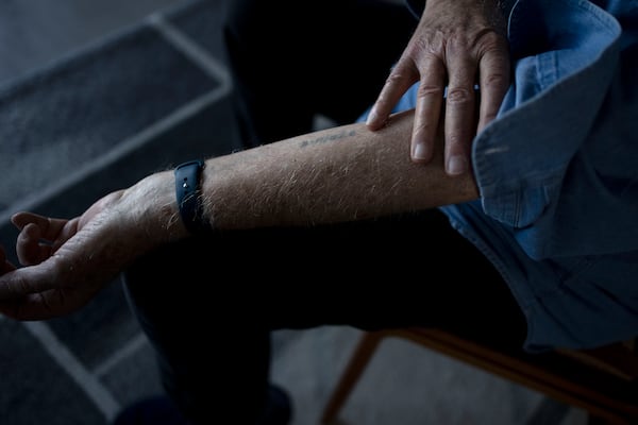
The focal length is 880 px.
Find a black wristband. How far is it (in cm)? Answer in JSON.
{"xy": [190, 196], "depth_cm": 77.9}
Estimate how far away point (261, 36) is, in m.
1.040
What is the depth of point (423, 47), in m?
0.829
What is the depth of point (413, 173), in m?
0.747
